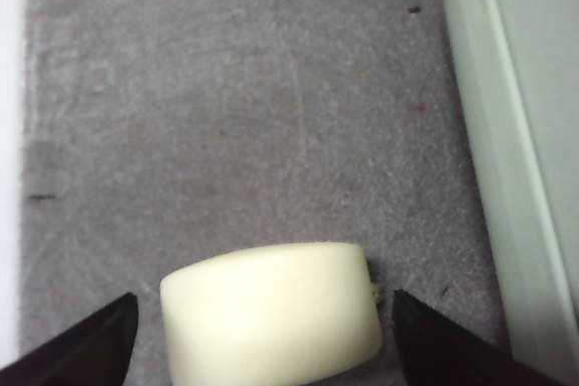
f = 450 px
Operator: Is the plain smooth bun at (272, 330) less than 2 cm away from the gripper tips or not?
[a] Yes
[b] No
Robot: [a]
